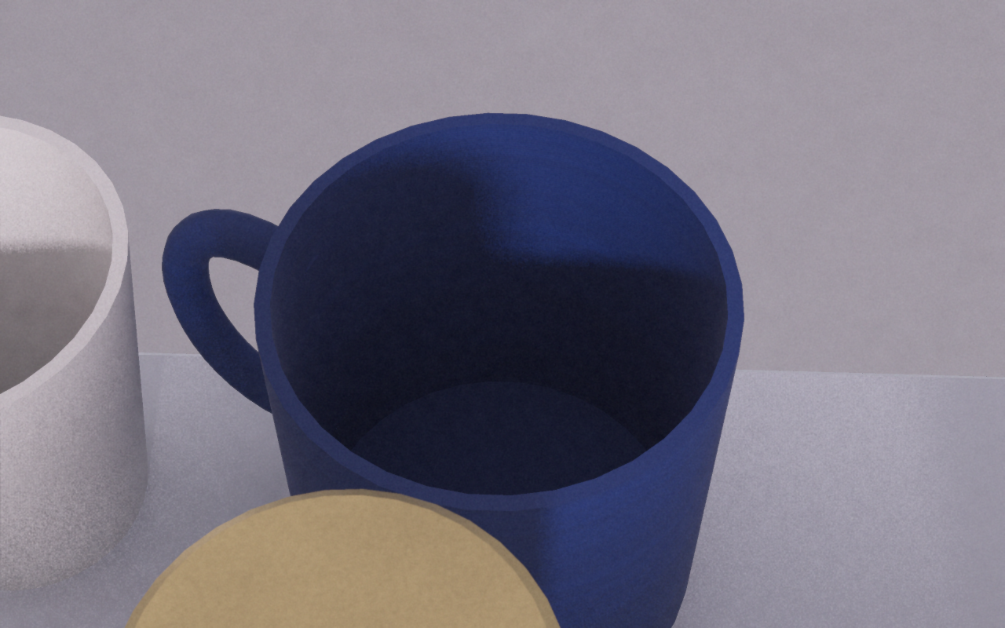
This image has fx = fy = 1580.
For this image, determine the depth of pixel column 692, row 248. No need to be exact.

31 centimeters

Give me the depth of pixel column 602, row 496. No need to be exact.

27 centimeters

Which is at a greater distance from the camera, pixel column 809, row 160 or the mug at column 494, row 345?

pixel column 809, row 160

